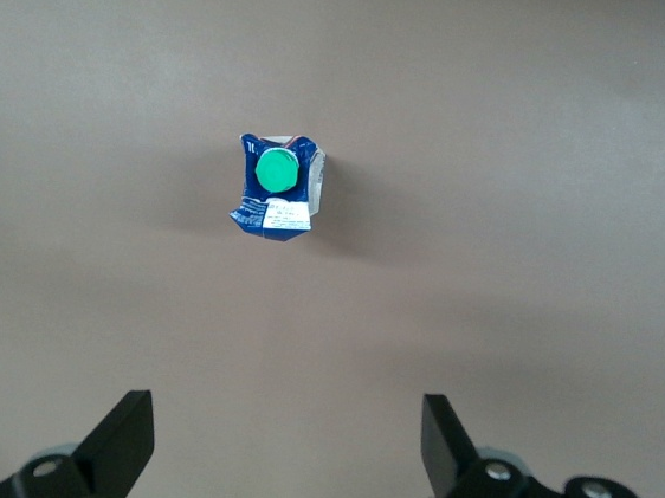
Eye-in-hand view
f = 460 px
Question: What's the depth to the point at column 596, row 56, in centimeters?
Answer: 50.9 centimeters.

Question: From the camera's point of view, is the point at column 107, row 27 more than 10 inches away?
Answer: Yes.

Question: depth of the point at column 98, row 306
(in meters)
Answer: 0.563 meters.

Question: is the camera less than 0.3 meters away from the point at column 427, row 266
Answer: No.

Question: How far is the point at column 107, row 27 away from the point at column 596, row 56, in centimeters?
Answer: 55.3 centimeters.

